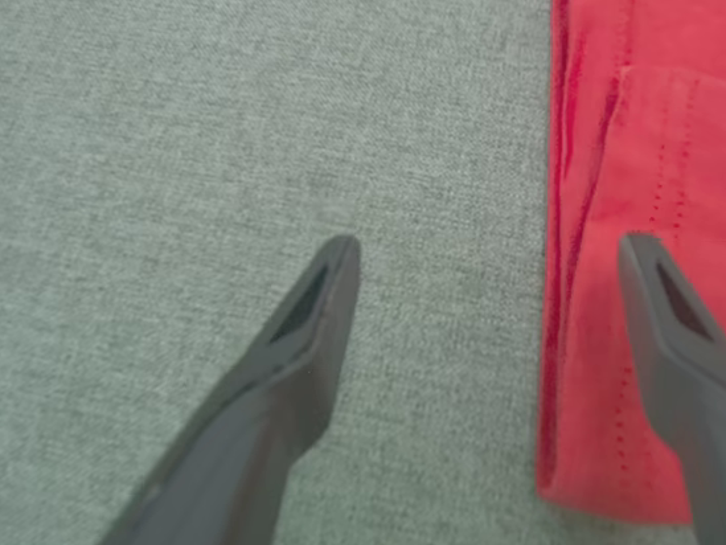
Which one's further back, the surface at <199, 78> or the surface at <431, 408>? The surface at <199, 78>
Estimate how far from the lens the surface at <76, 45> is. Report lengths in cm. Approx. 16.6 centimeters
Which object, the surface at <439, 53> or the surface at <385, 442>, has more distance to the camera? The surface at <439, 53>
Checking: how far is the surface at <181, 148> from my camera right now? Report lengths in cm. Approx. 15.0 centimeters
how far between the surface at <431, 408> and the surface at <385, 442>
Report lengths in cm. Approx. 1.0 centimeters
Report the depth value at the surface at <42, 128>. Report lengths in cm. Approx. 15.6 centimeters
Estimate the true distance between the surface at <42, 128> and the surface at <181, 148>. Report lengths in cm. Approx. 3.2 centimeters
